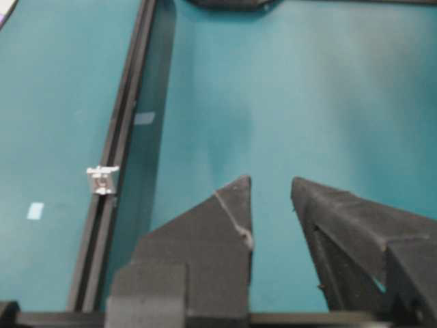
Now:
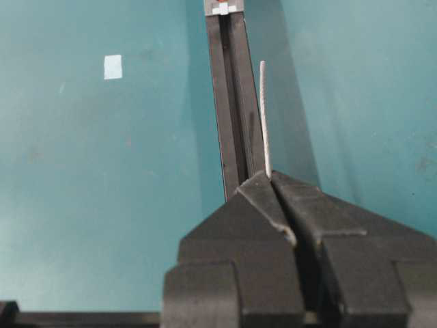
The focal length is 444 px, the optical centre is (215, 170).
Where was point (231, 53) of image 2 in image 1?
[101, 218]
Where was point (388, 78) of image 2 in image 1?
hidden
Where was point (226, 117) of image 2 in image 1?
[82, 257]
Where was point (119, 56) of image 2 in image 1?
[42, 204]
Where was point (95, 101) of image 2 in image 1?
[16, 232]
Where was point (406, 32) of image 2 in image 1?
hidden
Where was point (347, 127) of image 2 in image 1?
hidden
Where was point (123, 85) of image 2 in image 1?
[38, 224]
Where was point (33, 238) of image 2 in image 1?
out of view
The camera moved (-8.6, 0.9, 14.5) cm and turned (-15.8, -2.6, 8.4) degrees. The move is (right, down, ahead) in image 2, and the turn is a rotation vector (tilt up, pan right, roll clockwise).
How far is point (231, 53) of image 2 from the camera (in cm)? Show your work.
In image 1: (101, 218)
Lens distortion: small
With the camera's turn undone = (101, 218) rotated by (15.8, 2.6, -8.4) degrees = (121, 110)
Disparity in x = 121 - 231 = -110 px
Pixels from centre = 121 - 215 = -94 px
Depth = (focal length * move right - pixels from centre * move ahead) / disparity = (444 * (-8.6) - (-94) * 14.5) / (-110) = (-3818.4 - (-1363)) / (-110) = -2455.4 / (-110) = 22.3 cm
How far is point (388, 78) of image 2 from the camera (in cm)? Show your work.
In image 1: hidden, so can't triangulate
Depth by eye: about 24.6 cm
